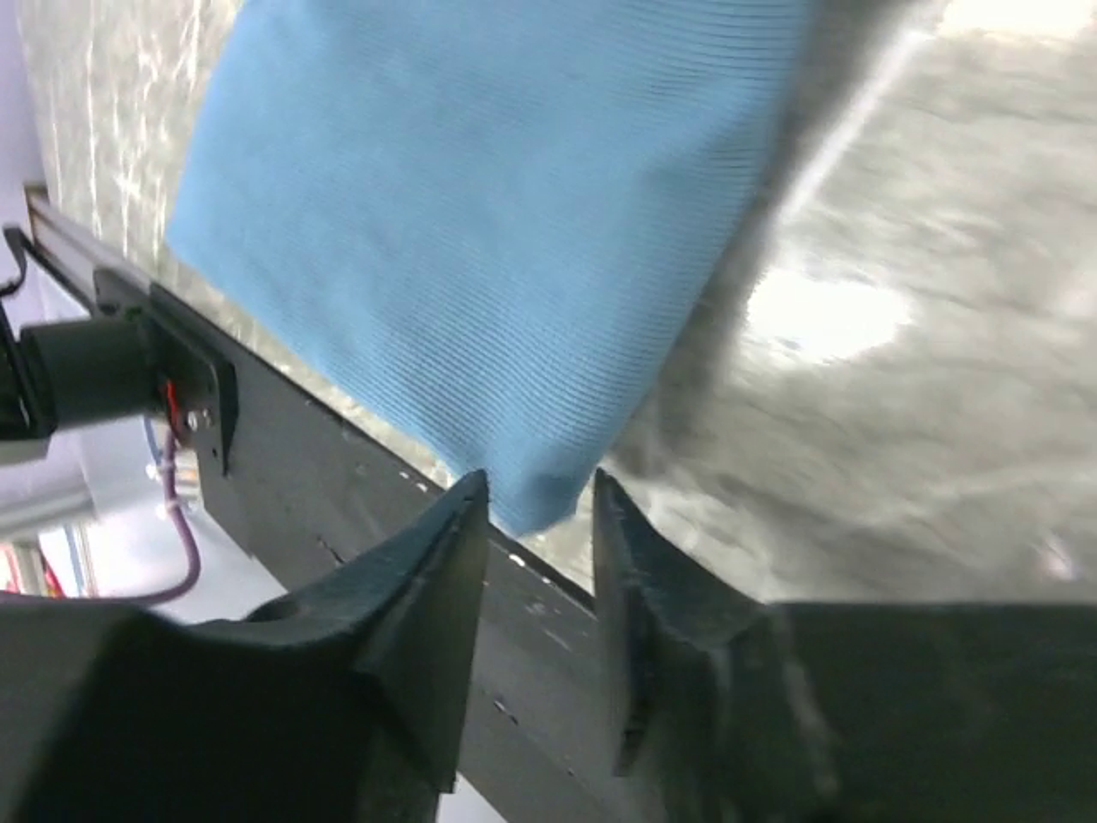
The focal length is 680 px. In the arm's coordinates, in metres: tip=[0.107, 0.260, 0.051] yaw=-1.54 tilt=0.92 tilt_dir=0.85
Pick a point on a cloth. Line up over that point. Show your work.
Cloth: at (473, 204)
Where the gripper would land: (582, 473)
Gap right in the image ≈ -0.041 m
Gap up in the image ≈ 0.060 m
Image right, in the arm's axes = (cos(yaw), sin(yaw)) = (cos(-1.54), sin(-1.54)) = (0.031, -1.000)
Image up, in the arm's axes = (-sin(yaw), cos(yaw)) = (1.000, 0.031)
Move = gap right · image right + gap up · image up = -0.041 · (0.031, -1.000) + 0.060 · (1.000, 0.031) = (0.059, 0.043) m
Goal = tip + move = (0.107, 0.260) + (0.059, 0.043) = (0.166, 0.303) m
Distance to move = √(0.059² + 0.043²) = 0.073 m
Lined up already (within 0.02 m)? 0.073 ≥ 0.02, so no
